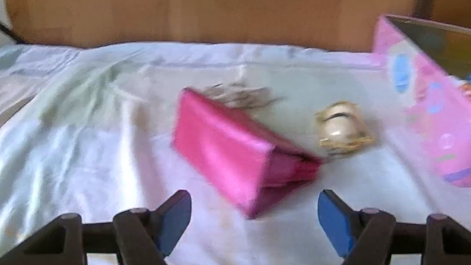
- Please check if the small gold trinket located at column 342, row 129's width goes beyond 0.7 inches. Answer in JSON.
- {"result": true}
- The small gold trinket located at column 342, row 129 and the item located at column 235, row 155: which one is nearer to the camera? Answer in JSON.
- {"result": "item located at column 235, row 155"}
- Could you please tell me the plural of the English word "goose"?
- It's "geese".
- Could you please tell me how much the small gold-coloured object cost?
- I can't tell its price.
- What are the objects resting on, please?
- A pale, wrinkled cloth.
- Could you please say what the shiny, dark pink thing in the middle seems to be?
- It looks like a small dark pink case or pouch, though I can't be sure which.
